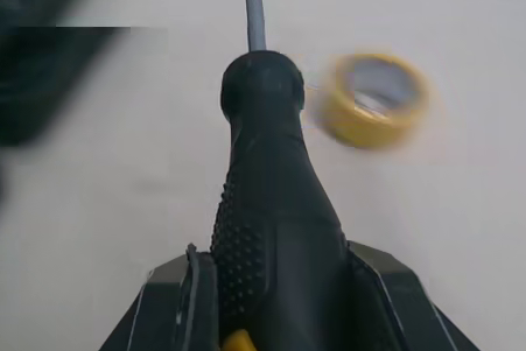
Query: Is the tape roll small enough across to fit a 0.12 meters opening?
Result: Yes
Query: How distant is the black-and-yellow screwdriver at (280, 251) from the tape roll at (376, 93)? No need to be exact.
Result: ~0.16 meters
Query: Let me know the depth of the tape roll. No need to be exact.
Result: ~0.21 meters
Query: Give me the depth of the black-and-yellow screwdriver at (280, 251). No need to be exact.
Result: ~0.08 meters
